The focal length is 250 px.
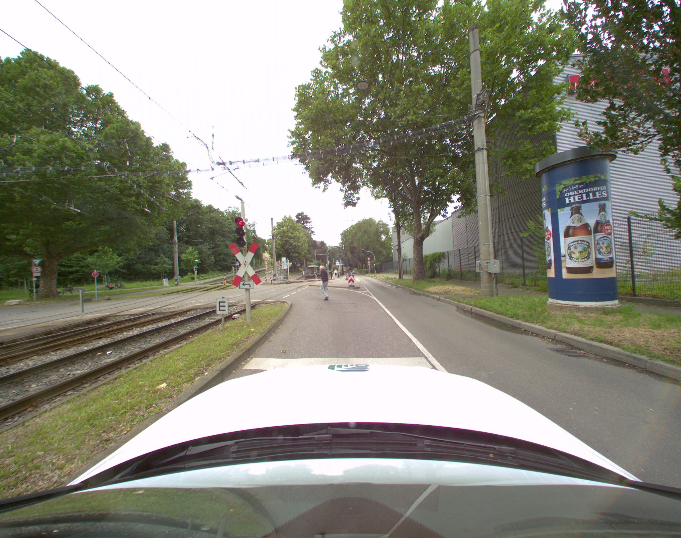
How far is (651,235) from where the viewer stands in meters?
14.0

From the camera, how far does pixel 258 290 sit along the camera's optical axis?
80.0 feet

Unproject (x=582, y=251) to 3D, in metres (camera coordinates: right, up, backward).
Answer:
(5.98, 0.40, -6.42)

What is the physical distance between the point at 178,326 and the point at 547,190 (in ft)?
39.6

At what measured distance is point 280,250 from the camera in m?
57.6

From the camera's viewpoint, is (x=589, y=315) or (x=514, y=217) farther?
(x=514, y=217)

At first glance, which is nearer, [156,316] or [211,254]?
[156,316]

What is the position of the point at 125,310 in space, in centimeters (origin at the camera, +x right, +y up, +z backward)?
(-1199, -229, -1391)

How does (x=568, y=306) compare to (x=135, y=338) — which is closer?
(x=568, y=306)

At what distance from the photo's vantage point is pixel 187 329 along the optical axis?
27.1 ft

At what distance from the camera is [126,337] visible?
269 inches

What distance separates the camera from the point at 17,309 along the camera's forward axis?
18940mm

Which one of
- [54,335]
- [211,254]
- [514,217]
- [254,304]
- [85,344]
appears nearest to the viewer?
[85,344]

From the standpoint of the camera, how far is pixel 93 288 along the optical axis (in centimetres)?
3711

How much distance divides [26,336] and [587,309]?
16.3 meters

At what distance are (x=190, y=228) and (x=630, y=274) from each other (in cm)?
6719

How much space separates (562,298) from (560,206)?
2.40 meters

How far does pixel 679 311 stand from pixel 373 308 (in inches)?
326

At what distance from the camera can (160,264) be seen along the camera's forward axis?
4664 cm

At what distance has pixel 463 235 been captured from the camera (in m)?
26.3

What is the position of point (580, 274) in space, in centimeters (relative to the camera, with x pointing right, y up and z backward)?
(594, -16, -645)

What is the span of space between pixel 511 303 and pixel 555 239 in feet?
8.44

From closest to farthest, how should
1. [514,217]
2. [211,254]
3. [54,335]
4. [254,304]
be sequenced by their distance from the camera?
[54,335] < [254,304] < [514,217] < [211,254]
